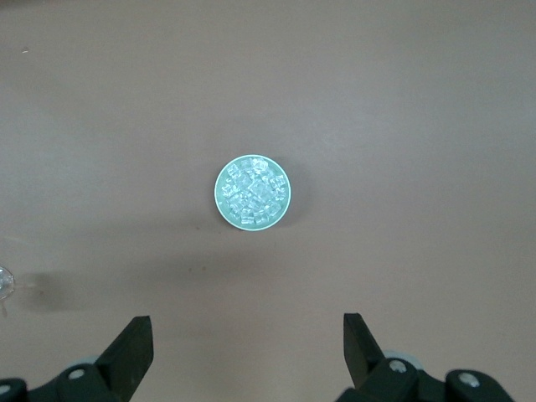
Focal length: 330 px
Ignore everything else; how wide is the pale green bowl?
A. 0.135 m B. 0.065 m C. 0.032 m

A

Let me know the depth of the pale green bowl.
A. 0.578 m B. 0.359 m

A

